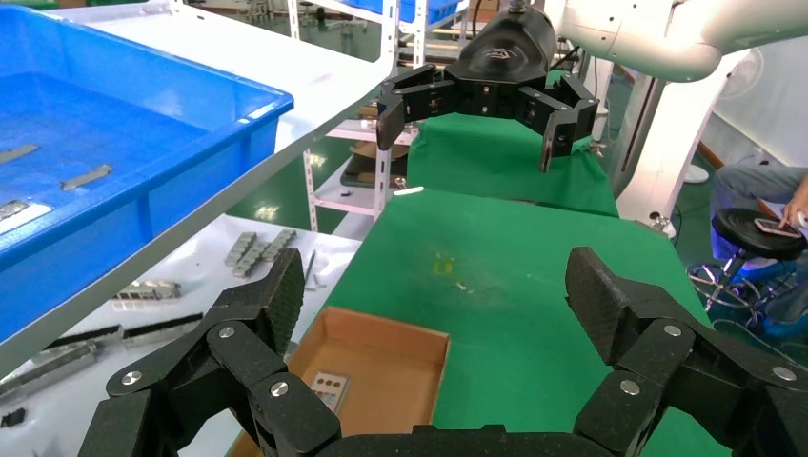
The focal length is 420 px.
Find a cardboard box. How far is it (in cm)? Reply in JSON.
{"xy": [391, 357], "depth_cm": 57.4}
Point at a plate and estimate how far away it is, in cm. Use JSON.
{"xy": [329, 388], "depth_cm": 52.2}
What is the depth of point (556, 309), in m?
0.68
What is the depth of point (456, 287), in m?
0.71
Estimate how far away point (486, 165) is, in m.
1.44
